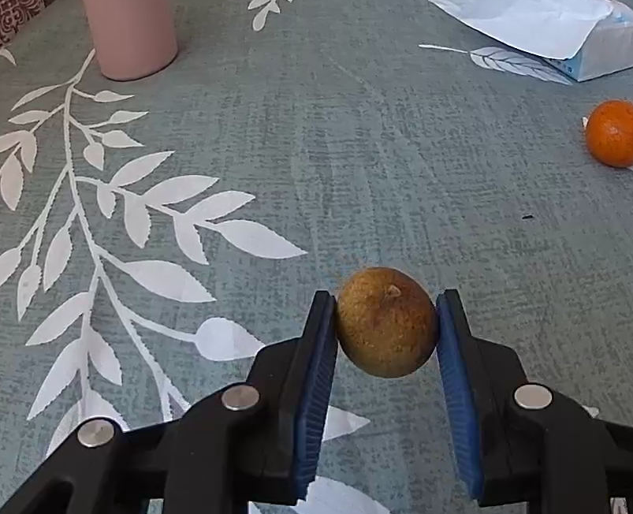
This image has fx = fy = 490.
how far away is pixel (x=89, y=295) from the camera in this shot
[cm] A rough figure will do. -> about 20 centimetres
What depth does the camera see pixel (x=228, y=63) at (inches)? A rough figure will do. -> about 13 inches
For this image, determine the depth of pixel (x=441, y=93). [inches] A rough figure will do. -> about 11 inches
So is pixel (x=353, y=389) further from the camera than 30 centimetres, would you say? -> no
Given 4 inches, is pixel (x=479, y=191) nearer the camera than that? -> no
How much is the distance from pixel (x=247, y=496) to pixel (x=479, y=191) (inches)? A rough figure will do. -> about 8 inches
